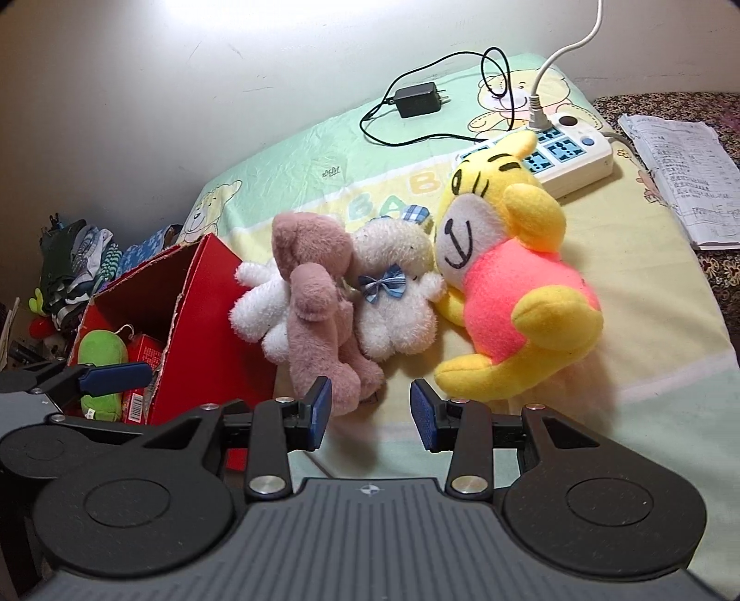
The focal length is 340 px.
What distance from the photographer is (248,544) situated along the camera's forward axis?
40mm

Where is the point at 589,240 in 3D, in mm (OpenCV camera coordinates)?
(192, -53, 258)

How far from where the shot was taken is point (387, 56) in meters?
0.493

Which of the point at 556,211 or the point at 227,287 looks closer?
the point at 556,211

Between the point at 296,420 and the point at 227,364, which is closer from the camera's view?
the point at 296,420

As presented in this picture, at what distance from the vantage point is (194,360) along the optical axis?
0.240m

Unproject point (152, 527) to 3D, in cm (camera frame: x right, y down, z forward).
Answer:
(-3.5, 3.6, 3.8)

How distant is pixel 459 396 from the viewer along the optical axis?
22.0cm

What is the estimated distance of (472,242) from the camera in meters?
0.217

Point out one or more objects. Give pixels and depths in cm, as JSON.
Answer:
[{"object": "white bear", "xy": [393, 301], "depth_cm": 26.7}, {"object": "yellow tiger toy", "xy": [509, 287], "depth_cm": 19.1}, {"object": "brown plush", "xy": [319, 301], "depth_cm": 21.6}, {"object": "power strip", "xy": [569, 153], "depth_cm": 27.3}]

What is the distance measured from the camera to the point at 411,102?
1.500 feet

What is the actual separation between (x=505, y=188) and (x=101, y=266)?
94.8cm

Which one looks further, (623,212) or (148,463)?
(623,212)

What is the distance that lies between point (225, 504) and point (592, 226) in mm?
328

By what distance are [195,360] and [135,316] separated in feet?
0.834

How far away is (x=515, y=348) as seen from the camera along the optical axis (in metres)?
0.189

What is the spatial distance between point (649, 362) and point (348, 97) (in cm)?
61.8

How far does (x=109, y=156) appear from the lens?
2.022ft
